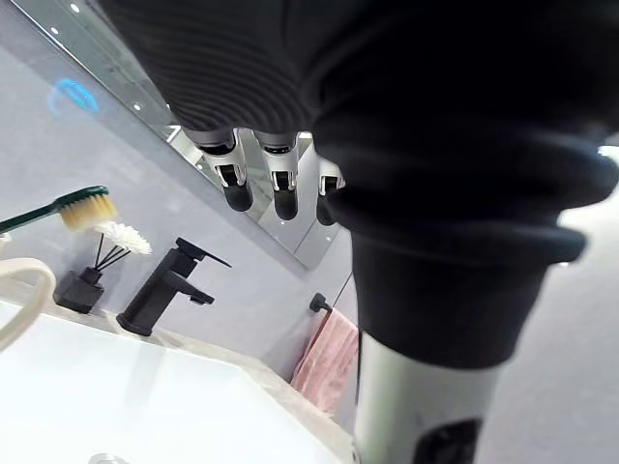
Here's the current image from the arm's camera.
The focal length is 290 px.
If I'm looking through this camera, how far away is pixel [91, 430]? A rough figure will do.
36 centimeters
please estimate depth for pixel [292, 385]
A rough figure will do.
91 centimeters
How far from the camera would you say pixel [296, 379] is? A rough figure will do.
90 centimeters
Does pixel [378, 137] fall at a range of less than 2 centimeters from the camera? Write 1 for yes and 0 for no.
0
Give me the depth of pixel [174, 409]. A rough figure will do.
47 centimeters
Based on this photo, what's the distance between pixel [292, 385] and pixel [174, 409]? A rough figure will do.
49 centimeters
